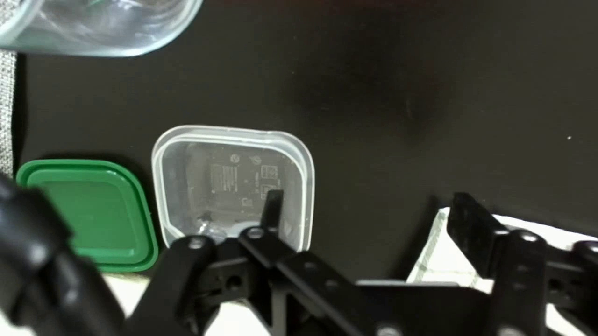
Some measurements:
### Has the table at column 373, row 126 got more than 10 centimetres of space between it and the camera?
Yep

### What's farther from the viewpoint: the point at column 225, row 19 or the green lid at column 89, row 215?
The green lid at column 89, row 215

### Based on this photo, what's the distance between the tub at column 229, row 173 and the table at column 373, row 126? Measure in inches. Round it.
About 4 inches

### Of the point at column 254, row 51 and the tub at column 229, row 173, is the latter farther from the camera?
Yep

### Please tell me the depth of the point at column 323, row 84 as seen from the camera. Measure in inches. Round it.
About 7 inches

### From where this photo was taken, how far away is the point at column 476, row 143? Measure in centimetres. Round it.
About 19 centimetres

